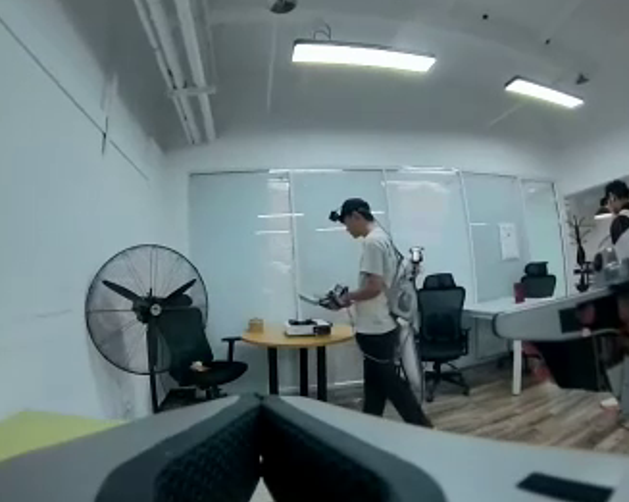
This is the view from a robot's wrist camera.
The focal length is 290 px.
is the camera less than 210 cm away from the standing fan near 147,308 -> Yes.
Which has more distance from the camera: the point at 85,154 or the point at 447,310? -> The point at 447,310.
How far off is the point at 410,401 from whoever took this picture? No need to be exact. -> 186 cm.
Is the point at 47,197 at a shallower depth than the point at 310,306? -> Yes.
